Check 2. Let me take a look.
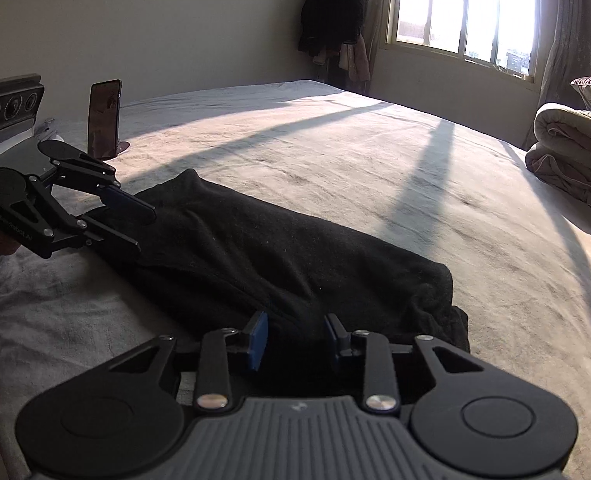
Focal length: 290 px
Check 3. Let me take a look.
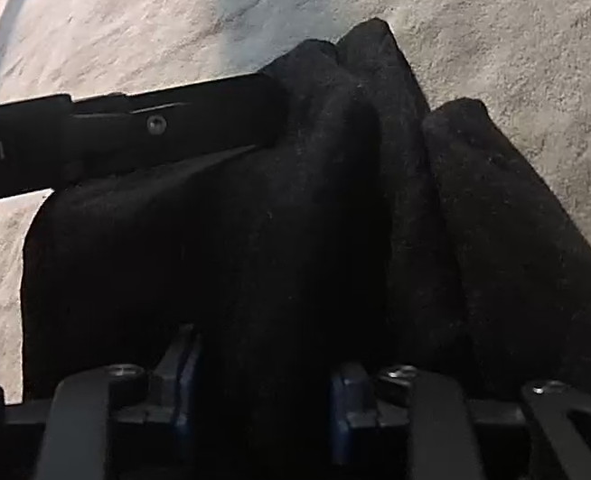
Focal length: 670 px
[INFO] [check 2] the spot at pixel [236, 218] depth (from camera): 10.4 inches.
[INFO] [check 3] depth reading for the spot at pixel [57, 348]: 6.3 inches.
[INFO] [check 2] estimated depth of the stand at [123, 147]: 20.2 inches.
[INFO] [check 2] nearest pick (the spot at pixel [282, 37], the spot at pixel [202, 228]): The spot at pixel [202, 228].
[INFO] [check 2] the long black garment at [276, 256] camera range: 8.8 inches.
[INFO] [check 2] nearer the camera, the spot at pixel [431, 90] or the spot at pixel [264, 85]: The spot at pixel [264, 85].
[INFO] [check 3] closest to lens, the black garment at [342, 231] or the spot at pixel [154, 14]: The black garment at [342, 231].
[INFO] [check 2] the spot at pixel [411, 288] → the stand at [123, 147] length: 23.6 inches.
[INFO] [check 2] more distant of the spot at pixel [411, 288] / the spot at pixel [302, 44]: The spot at pixel [302, 44].
